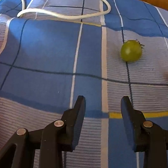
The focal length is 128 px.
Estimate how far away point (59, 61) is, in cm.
16.9
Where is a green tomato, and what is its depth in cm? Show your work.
Pixel: (131, 50)
Edges: (129, 62), (134, 39)
Apparent size = sqrt((134 - 129)^2 + (62 - 39)^2) = 24 px
Physical size: about 3.4 cm
Distance = focal length * physical size / apparent size = 128 * 3.4 / 24 = 18.1 cm
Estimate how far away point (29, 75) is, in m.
0.148
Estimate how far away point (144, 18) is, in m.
0.267
